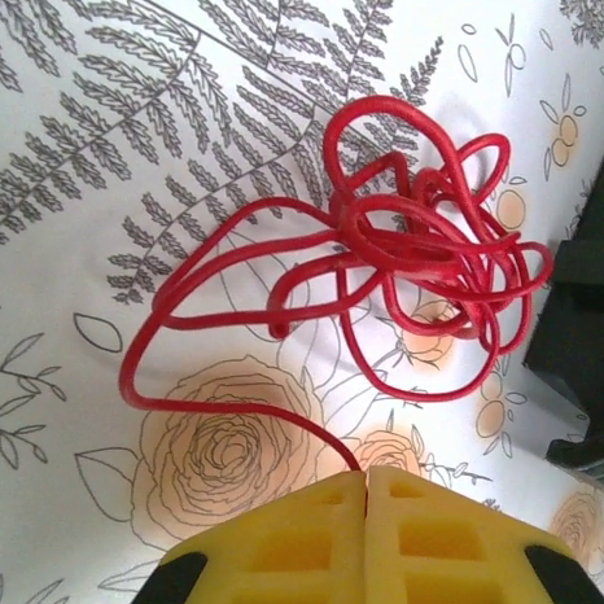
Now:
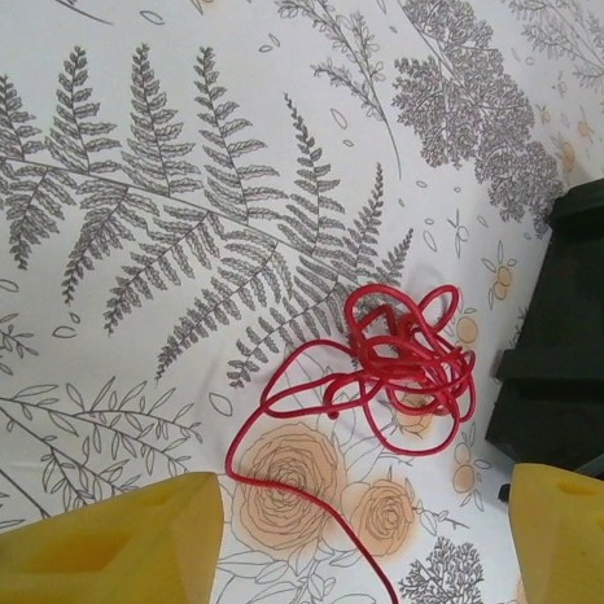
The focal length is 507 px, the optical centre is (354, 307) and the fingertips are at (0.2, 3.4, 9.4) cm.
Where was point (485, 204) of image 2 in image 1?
[553, 11]
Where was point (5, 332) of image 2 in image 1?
out of view
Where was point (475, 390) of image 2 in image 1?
[530, 302]
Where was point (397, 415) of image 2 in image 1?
[403, 337]
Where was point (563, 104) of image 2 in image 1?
out of view
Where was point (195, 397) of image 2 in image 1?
[43, 322]
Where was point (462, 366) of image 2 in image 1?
[514, 262]
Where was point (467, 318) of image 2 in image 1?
[512, 191]
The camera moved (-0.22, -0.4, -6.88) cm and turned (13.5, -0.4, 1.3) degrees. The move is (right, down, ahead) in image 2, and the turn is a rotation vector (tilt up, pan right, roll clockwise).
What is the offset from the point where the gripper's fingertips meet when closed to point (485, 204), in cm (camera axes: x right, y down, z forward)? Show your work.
Match in image 1: (553, 11)
Lens distortion: small
Without the rotation = (553, 11) rotated by (-13.5, 0.4, -1.3) degrees = (532, 150)
Shift in y = 150 − 204 = -54 px
Pixels from centre = 150 − 307 = -157 px
Depth = (focal length × move down − pixels from centre × move ahead) ÷ shift = (507 × (-0.4) − (-157) × (-6.88)) ÷ (-54) = (-202.8 − 1080.16) ÷ (-54) = -1282.96 ÷ (-54) = 23.8 cm
Right of the camera = (x − centre x) × depth ÷ focal length = (485 − 354) × 23.8 ÷ 507 = 6.1 cm
Down from the camera = (y − centre y) × depth ÷ focal length = (204 − 307) × 23.8 ÷ 507 = -4.8 cm
From the fingertips = (right, down, depth) − fingertips = (6.1, -4.8, 23.8) − (0.2, 3.4, 9.4) = (5.9, -8.2, 14.4) cm
Between the fingers? no
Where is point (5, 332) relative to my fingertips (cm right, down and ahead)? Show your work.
Match in image 1: out of view, so can't triangulate
Estimated depth ≈ 12.0 cm
Right of the camera = (x − centre x) × depth ÷ focal length = (5 − 354) × 12.0 ÷ 507 = -8.3 cm
Down from the camera = (y − centre y) × depth ÷ focal length = (332 − 307) × 12.0 ÷ 507 = 0.6 cm
From the fingertips = (right, down, depth) − fingertips = (-8.3, 0.6, 12.0) − (0.2, 3.4, 9.4) = (-8.5, -2.8, 2.6) cm
Between the fingers? no
